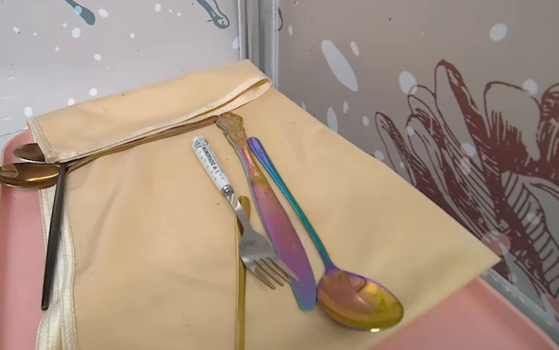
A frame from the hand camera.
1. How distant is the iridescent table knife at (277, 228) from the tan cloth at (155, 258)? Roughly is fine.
The distance is about 9 cm.
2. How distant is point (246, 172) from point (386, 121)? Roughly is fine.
The distance is about 16 cm.
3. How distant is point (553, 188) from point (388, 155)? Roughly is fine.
The distance is about 14 cm.
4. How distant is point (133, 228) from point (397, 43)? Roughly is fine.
The distance is about 27 cm.
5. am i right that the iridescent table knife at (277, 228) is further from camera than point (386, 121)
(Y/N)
N
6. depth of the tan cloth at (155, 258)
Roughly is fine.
Its depth is about 26 cm.
